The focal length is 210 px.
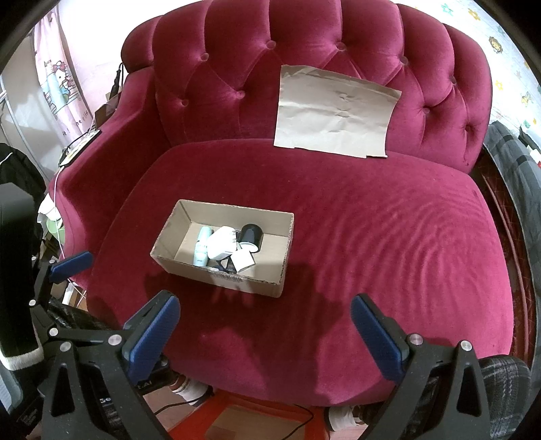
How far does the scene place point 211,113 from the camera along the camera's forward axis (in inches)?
20.91

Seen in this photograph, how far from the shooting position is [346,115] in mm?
459

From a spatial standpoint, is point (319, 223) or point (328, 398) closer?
point (328, 398)

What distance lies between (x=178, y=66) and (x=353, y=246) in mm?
670

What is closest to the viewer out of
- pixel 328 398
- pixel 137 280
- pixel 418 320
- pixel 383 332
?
pixel 383 332

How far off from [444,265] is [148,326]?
47.5 centimetres

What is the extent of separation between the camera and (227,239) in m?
0.323

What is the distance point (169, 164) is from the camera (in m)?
0.539

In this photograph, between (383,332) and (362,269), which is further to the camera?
(362,269)

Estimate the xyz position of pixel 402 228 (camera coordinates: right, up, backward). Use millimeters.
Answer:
(274, 12, -359)

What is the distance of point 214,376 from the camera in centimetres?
26.5

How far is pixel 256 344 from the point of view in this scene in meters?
0.284

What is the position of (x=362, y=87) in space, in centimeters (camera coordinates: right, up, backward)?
(22.9, 35.5, -37.3)

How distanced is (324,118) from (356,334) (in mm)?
503

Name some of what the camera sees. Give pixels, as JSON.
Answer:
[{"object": "red stool", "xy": [257, 416]}]

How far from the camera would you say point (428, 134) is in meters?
0.423

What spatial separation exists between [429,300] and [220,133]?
68.3 cm

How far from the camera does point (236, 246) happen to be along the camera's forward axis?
33.1 cm
